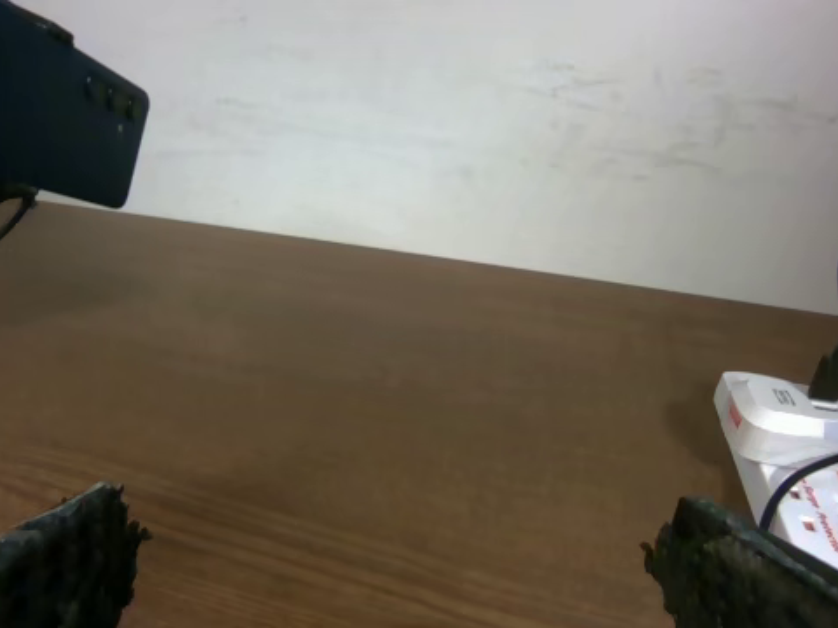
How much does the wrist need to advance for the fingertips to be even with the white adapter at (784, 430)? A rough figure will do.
~19 cm.
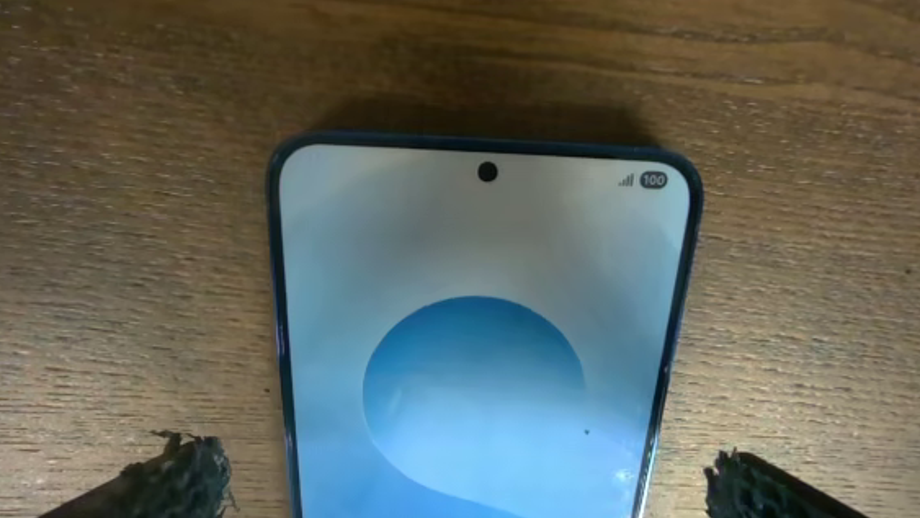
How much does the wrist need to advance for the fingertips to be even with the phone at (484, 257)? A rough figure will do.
~2 cm.
